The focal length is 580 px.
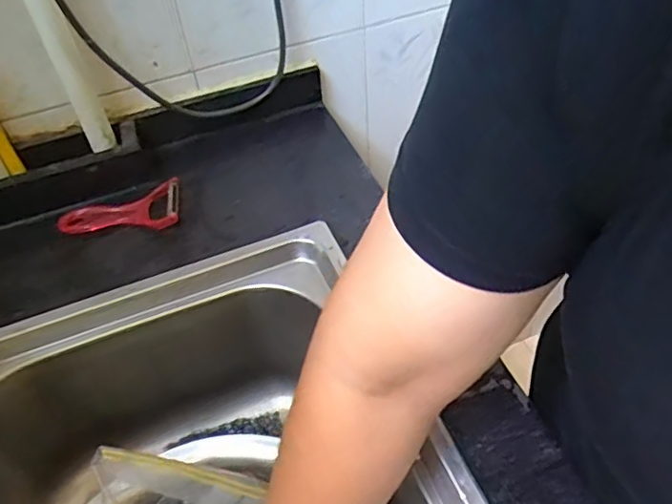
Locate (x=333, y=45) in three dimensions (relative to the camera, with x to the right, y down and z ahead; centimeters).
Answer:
(-0.3, -23.5, 66.5)

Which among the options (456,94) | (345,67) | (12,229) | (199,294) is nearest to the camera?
(456,94)

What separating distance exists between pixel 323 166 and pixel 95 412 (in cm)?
32.5

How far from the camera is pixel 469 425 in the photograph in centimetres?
41.2

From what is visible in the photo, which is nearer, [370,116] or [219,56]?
[219,56]

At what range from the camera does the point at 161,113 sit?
0.629m

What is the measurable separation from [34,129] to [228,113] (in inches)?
7.79

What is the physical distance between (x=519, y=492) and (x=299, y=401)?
0.539 ft

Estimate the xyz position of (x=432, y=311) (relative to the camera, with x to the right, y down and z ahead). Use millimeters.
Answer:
(48, 30, 292)

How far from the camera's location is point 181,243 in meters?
0.554

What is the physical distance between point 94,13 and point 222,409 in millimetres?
399

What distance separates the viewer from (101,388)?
0.532 meters

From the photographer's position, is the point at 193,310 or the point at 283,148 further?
the point at 283,148

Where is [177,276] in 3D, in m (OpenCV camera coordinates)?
(-0.141, 0.022, 0.518)

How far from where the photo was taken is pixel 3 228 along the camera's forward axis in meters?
0.582

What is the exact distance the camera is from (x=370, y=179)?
0.577 meters

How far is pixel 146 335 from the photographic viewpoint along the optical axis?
0.517 meters

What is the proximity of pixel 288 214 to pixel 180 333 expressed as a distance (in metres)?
0.151

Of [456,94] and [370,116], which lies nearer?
[456,94]

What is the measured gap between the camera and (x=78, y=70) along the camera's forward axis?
1.894ft

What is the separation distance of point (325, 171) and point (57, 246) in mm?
273

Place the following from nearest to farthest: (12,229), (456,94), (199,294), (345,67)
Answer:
(456,94) < (199,294) < (12,229) < (345,67)

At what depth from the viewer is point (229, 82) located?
65.4 cm
